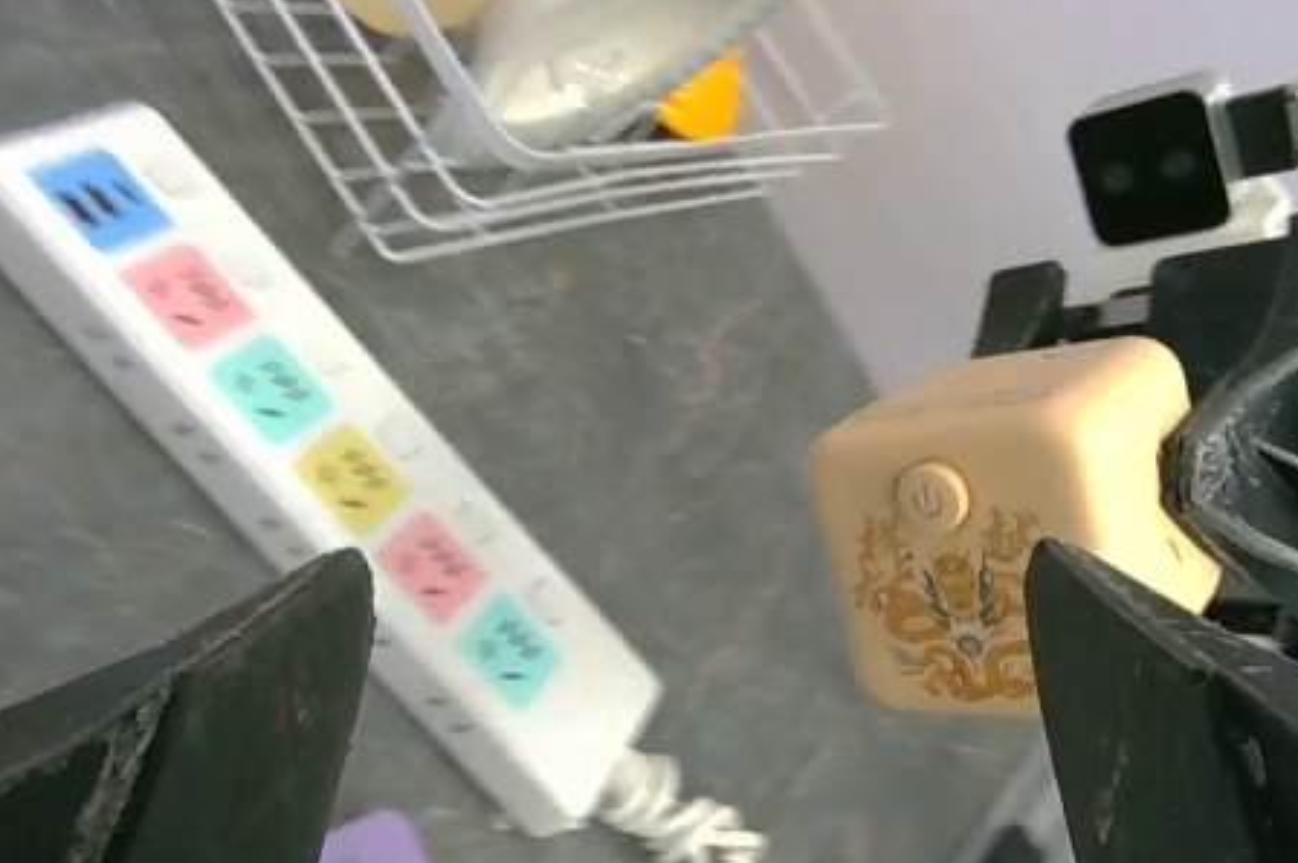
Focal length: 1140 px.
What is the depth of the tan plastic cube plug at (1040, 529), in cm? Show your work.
Physical size ≈ 5.9 cm
Edges: (832, 567), (1163, 508)
Apparent size = √((1163 − 832)² + (567 − 508)²) = 336 px
Distance = focal length × physical size ÷ apparent size = 1140 × 5.9 ÷ 336 = 20.0 cm
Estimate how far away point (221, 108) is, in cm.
48.4
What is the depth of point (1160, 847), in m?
0.105
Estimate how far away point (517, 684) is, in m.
0.408
